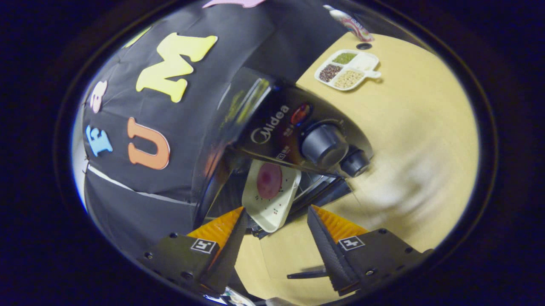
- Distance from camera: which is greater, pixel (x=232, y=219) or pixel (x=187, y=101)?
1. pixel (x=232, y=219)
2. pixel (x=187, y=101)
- 2
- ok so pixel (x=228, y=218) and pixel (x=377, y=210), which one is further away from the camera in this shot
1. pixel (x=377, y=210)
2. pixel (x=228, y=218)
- 1
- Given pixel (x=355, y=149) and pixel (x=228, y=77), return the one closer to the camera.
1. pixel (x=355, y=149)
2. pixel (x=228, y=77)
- 1
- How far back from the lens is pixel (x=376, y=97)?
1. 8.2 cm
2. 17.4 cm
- 2
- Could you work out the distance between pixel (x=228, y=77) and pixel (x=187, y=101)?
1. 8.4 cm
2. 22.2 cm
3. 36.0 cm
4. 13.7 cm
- 2
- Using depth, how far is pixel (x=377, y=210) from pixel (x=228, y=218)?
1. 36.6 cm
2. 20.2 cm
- 2
